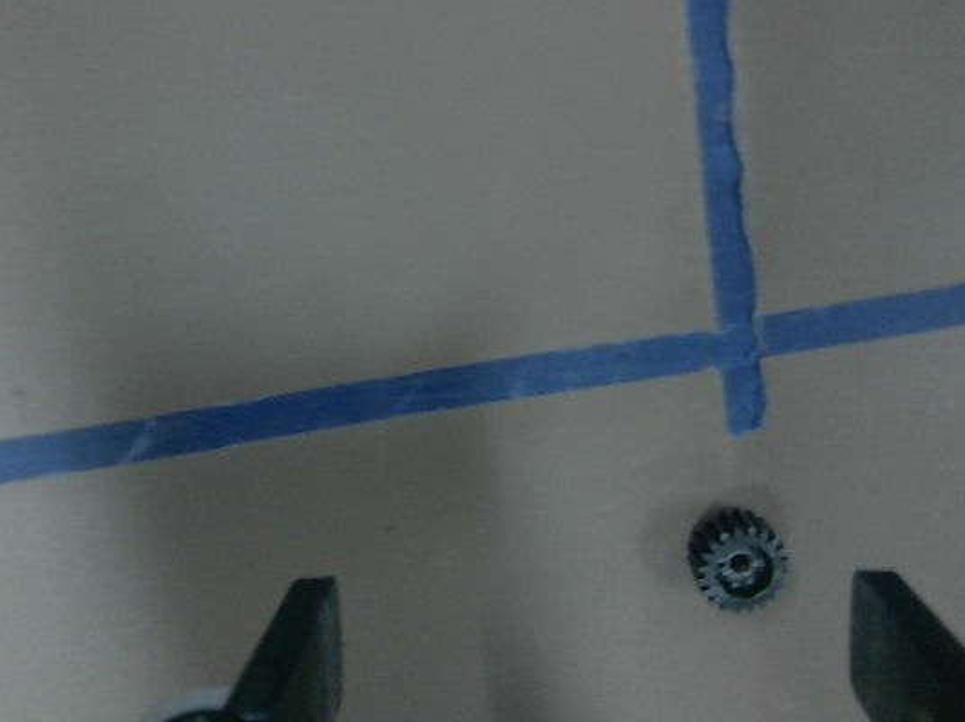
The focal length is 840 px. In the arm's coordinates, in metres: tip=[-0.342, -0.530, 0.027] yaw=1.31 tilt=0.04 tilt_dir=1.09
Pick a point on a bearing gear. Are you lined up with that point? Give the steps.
Bearing gear: at (739, 560)
Spot straight below the gripper: (571, 512)
Gap right in the picture ≈ 0.039 m
Gap up in the picture ≈ -0.011 m
Picture right, in the arm's axes = (cos(yaw), sin(yaw)) = (cos(1.31), sin(1.31)) = (0.258, 0.966)
Picture up, in the arm's axes = (-sin(yaw), cos(yaw)) = (-0.966, 0.258)
Move = gap right * picture right + gap up * picture up = 0.039 * (0.258, 0.966) + (-0.011) * (-0.966, 0.258) = (0.021, 0.035) m
New position = tip + move = (-0.342, -0.530) + (0.021, 0.035) = (-0.321, -0.495) m
Length of the move = sqrt(0.021^2 + 0.035^2) = 0.041 m
Lined up (within 0.02 m)? 0.041 >= 0.02, so no
